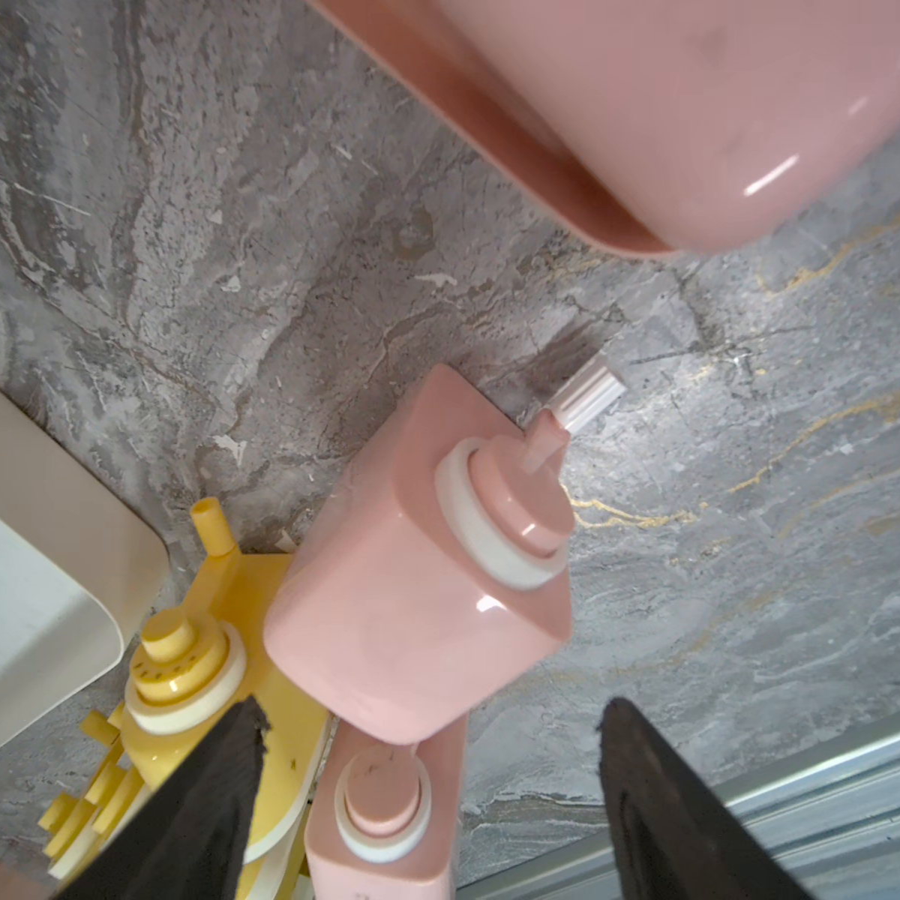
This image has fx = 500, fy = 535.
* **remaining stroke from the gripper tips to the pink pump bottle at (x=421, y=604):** 19 mm
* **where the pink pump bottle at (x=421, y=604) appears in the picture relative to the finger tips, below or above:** above
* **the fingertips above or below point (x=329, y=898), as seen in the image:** above
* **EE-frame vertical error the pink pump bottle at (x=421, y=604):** 12 mm up
